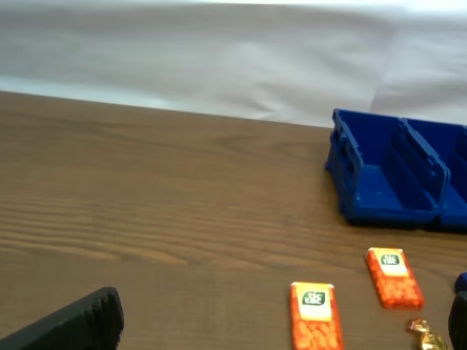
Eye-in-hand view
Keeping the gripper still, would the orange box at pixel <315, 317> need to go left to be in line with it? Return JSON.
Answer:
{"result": true}
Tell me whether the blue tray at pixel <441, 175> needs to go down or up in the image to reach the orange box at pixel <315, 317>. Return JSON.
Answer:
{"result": "down"}
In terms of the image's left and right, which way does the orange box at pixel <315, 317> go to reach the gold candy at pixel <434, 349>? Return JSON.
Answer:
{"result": "right"}
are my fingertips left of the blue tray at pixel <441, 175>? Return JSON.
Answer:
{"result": true}
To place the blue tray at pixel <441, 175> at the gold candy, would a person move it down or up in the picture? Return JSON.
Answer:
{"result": "down"}
